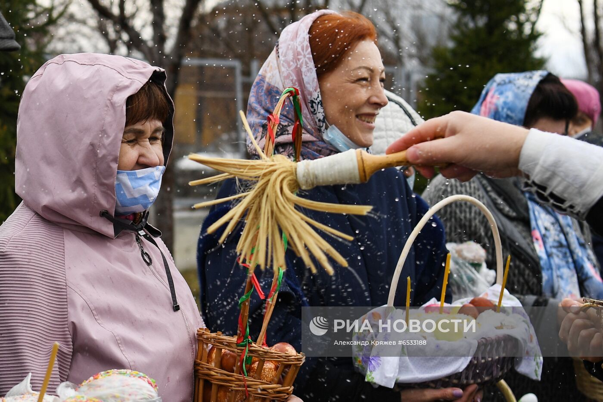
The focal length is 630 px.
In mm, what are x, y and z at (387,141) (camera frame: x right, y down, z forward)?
(408, -281, 3008)

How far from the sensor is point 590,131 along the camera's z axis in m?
4.57

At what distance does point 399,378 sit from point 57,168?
1214mm

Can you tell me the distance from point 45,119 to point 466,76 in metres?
6.11

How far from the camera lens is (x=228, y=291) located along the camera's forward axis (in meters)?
2.25

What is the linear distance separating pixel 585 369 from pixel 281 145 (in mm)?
1710

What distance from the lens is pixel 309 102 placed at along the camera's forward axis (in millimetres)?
2443

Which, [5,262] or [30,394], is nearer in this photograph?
[30,394]

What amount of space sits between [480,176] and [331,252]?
2.27 metres

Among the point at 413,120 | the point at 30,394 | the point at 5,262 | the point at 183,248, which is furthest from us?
the point at 183,248

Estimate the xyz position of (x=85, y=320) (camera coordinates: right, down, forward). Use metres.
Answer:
(-0.57, 0.32, 1.67)

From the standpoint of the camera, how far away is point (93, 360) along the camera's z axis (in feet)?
5.55

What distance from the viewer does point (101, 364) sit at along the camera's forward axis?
1.70 metres

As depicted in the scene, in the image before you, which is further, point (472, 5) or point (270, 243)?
point (472, 5)

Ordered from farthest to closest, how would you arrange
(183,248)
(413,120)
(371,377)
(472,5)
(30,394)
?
(183,248)
(472,5)
(413,120)
(371,377)
(30,394)

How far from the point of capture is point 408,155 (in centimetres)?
163

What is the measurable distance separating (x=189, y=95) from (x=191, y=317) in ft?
22.7

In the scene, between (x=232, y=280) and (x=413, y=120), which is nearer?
(x=232, y=280)

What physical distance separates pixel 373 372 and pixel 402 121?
4.73 feet

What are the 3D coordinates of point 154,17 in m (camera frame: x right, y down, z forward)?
(-1.25, -1.57, 5.40)

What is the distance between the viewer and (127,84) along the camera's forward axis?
1.85 m

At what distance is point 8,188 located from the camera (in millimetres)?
3936

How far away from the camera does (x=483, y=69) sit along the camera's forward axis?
718 cm
